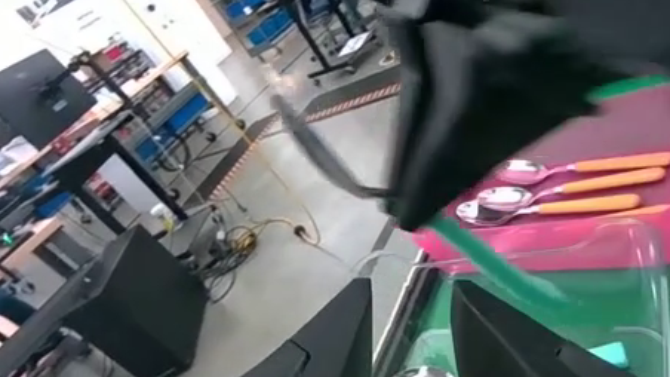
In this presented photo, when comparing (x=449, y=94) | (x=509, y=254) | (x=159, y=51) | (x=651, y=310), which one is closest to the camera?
(x=449, y=94)

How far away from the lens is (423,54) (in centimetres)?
16.8

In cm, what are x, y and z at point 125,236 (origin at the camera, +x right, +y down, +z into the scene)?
(-109.4, 25.6, 258.3)

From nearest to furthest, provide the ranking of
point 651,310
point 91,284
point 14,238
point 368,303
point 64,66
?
point 368,303 → point 651,310 → point 91,284 → point 14,238 → point 64,66

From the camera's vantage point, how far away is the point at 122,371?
2694 mm

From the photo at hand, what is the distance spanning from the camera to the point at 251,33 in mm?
5961

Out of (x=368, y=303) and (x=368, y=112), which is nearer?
(x=368, y=303)

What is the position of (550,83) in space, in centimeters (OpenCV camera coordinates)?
(6.1, -2.9, 13.2)

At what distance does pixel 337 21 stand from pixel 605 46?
16.848 ft

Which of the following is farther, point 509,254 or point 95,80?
point 95,80

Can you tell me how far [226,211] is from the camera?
361.7cm

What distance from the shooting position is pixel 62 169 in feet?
9.954

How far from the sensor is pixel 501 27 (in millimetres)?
130

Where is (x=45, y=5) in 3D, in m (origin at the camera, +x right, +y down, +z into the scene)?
(-2.636, -1.666, 4.646)

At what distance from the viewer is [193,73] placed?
16.407 feet

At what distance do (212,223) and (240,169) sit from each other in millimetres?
907

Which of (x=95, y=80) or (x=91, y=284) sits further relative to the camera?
(x=95, y=80)

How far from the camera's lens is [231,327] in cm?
242.9

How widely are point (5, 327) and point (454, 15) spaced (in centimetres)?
318.8

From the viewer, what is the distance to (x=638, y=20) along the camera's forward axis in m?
0.087

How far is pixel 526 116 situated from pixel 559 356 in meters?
0.103

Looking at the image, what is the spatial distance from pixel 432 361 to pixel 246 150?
13.945 ft

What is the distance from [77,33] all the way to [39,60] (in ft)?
6.711
